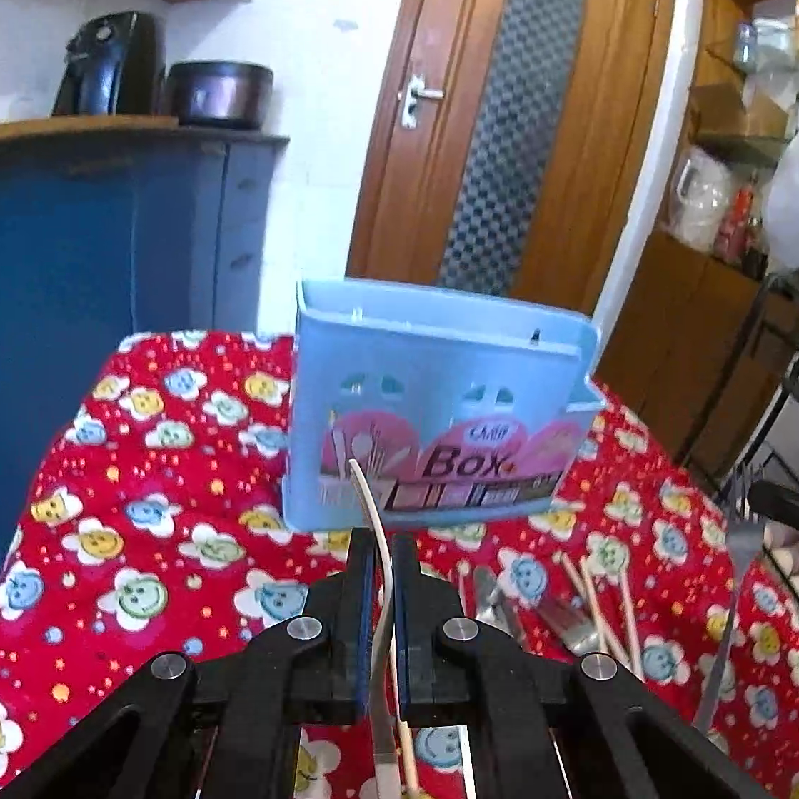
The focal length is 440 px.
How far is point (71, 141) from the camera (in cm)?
36.4
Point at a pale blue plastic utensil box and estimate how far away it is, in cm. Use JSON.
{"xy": [465, 403], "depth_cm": 21.7}
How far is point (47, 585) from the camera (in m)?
0.172
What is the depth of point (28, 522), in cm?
20.4
